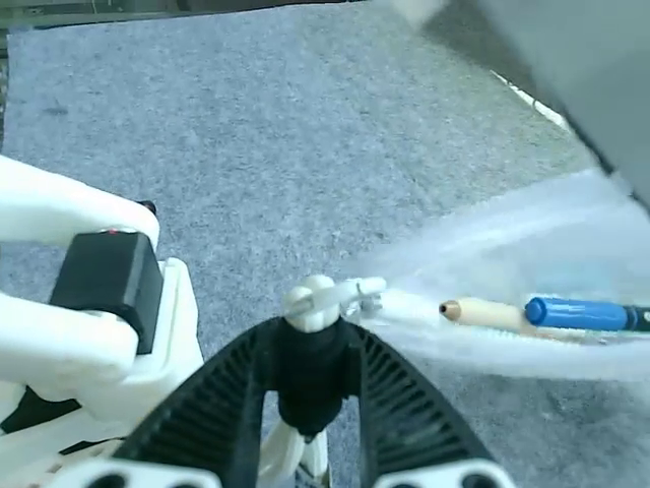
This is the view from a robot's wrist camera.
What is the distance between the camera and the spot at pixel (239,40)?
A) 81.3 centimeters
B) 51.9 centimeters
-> B)
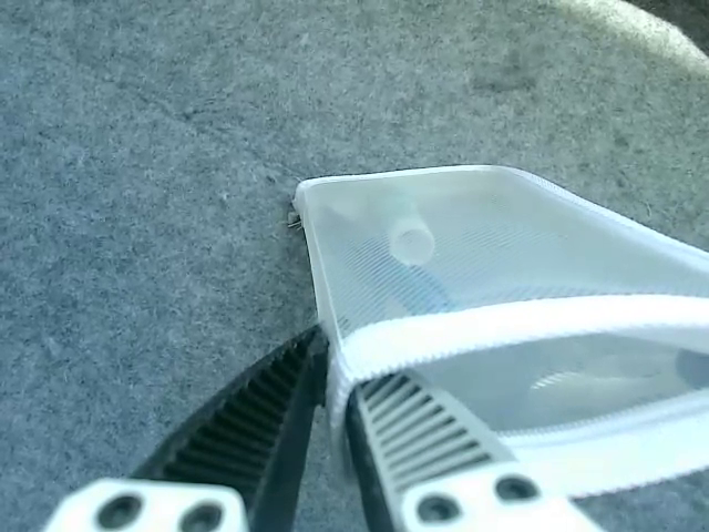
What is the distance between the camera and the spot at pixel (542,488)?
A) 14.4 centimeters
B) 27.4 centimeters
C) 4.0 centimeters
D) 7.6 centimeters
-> D)
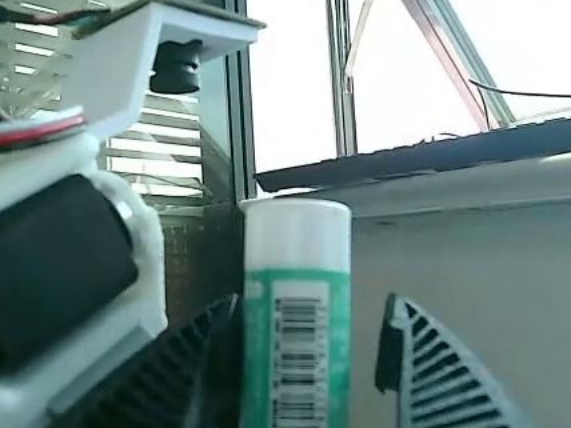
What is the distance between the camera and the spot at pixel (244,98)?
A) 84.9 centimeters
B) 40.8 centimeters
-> A)
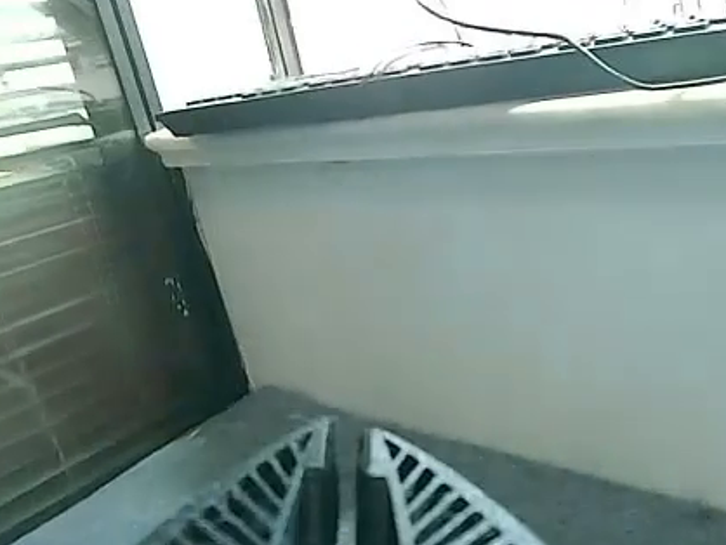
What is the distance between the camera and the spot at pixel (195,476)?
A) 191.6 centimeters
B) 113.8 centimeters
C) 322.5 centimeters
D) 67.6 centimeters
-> D)
